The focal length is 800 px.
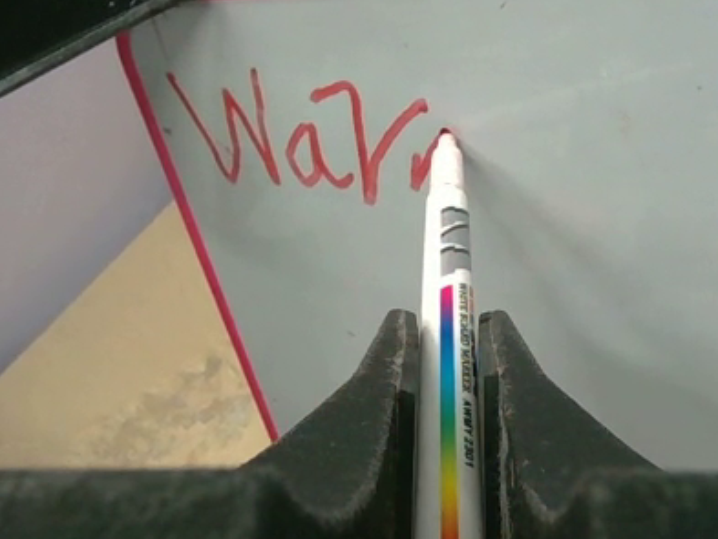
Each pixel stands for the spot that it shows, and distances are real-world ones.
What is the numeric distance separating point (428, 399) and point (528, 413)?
0.110 ft

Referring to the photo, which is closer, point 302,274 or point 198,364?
point 302,274

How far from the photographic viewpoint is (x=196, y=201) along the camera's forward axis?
30.1 centimetres

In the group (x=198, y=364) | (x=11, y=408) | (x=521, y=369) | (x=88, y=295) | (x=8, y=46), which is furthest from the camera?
(x=88, y=295)

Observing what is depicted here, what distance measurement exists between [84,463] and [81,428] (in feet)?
0.110

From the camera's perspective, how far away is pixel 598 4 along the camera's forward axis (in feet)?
0.543

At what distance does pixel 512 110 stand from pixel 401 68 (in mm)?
34

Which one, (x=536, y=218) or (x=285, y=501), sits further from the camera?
(x=536, y=218)

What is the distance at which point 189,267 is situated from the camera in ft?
2.134

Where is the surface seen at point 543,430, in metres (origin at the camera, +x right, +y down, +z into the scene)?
(0.021, 0.018, 0.089)

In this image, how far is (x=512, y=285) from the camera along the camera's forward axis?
0.223 metres

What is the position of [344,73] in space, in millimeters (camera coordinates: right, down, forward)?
(-3, -55, 223)

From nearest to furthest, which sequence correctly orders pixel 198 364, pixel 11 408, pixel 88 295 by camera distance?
pixel 198 364 → pixel 11 408 → pixel 88 295

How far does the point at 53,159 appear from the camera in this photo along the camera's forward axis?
0.674 m

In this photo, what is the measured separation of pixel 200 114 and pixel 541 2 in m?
0.135

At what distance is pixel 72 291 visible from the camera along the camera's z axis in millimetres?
721

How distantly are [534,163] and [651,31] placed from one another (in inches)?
1.83

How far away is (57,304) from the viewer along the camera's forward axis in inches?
28.23

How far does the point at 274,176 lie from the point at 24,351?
0.527 m

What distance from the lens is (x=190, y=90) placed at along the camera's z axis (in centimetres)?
26.7

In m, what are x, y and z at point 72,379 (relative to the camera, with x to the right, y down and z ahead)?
(-0.213, 0.082, 0.630)

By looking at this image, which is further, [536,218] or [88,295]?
[88,295]

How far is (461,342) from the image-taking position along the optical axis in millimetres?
142
